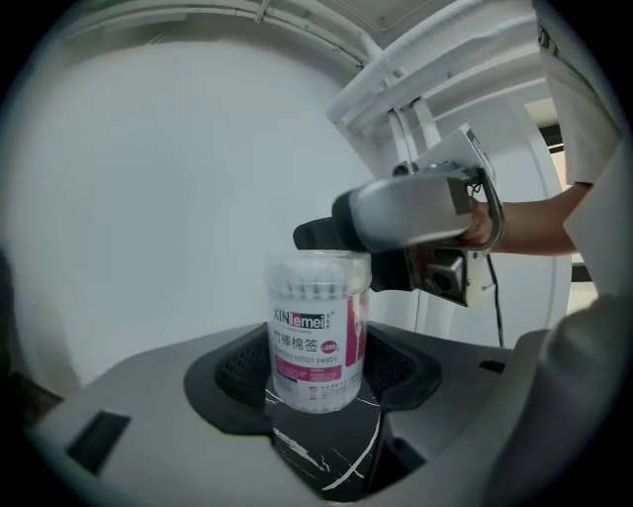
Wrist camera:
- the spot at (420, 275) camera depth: 13 cm.
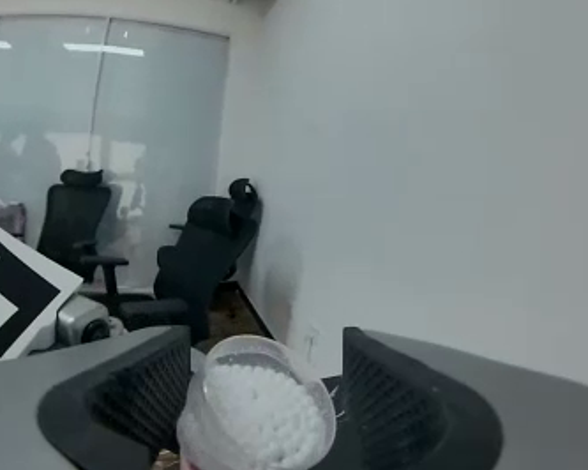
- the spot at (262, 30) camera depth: 203 cm.
